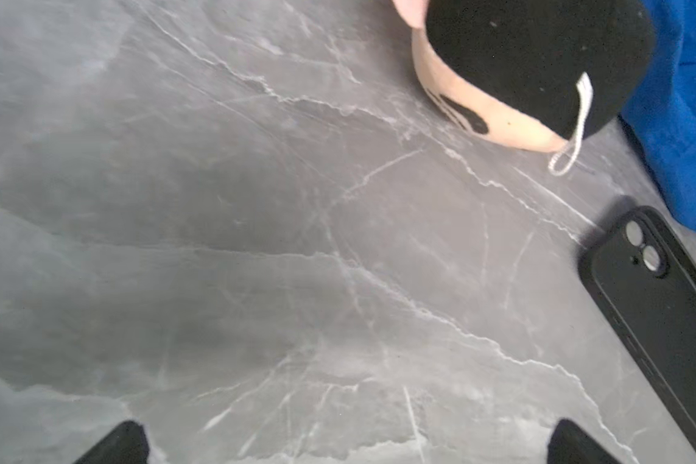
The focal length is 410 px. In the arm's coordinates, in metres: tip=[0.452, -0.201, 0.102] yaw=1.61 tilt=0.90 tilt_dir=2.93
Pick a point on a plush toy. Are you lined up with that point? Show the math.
Plush toy: at (517, 31)
Going straight down, the gripper lands at: (283, 424)
Error right in the image: about 0.077 m
Error up in the image: about 0.144 m
Image right, in the arm's axes = (cos(yaw), sin(yaw)) = (cos(1.61), sin(1.61)) = (-0.039, 0.999)
Image up, in the arm's axes = (-sin(yaw), cos(yaw)) = (-0.999, -0.039)
Move = error right * image right + error up * image up = 0.077 * (-0.039, 0.999) + 0.144 * (-0.999, -0.039) = (-0.147, 0.071) m
New position = tip + move = (0.452, -0.201) + (-0.147, 0.071) = (0.305, -0.130) m
Distance to move = sqrt((-0.147)^2 + 0.071^2) = 0.163 m
Lined up (within 0.02 m)? 0.163 >= 0.02, so no
